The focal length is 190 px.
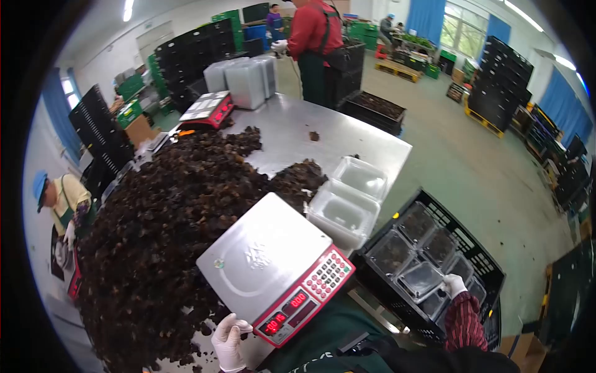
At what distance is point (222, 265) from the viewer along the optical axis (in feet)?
1.343

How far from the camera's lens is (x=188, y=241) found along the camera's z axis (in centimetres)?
48.6

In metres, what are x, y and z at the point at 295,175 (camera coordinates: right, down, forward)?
(-0.065, -0.071, 0.636)

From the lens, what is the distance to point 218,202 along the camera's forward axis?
0.569 meters

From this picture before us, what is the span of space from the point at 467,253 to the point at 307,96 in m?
1.441

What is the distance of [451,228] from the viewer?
0.634 meters

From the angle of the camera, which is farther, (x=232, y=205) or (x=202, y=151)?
(x=202, y=151)

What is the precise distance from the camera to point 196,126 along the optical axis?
34.45 inches

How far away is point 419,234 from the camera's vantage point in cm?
64.3

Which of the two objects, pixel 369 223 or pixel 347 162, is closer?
pixel 369 223

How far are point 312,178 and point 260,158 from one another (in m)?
0.248

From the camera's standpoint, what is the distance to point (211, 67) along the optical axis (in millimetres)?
922

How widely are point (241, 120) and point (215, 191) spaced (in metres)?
0.535

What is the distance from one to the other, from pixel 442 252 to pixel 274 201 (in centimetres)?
64.2

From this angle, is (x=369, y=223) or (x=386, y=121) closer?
(x=369, y=223)

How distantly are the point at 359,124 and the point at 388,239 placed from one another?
0.578 metres

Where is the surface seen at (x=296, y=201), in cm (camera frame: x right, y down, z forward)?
(-5.9, 1.7, 61.3)

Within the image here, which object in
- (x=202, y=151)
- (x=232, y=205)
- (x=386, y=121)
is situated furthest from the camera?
(x=386, y=121)

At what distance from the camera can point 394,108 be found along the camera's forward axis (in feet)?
5.653

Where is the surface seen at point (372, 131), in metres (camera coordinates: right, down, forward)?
(0.279, -0.319, 0.868)

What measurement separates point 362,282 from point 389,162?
507 millimetres

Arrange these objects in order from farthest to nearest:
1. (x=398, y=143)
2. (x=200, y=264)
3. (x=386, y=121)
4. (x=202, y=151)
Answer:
(x=386, y=121), (x=398, y=143), (x=202, y=151), (x=200, y=264)

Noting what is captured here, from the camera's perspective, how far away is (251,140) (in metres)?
0.792
